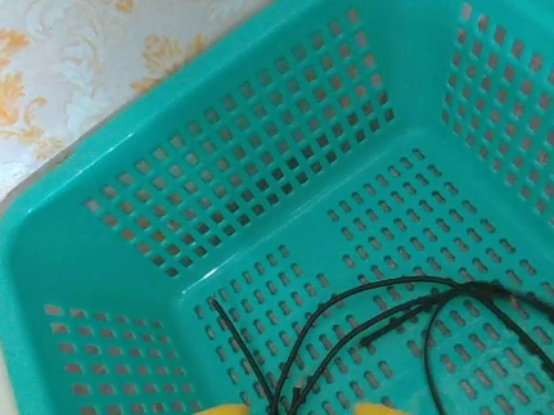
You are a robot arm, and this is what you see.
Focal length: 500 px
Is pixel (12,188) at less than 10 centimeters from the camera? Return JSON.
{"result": false}
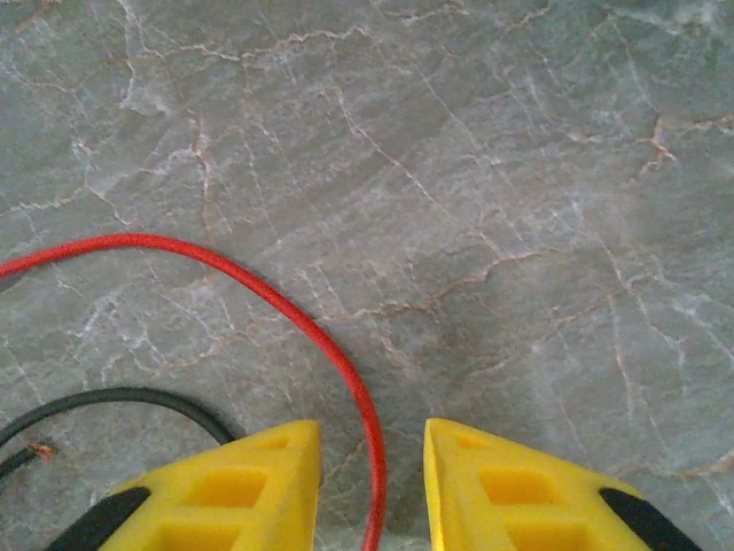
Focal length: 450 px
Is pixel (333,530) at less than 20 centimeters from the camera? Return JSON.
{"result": true}
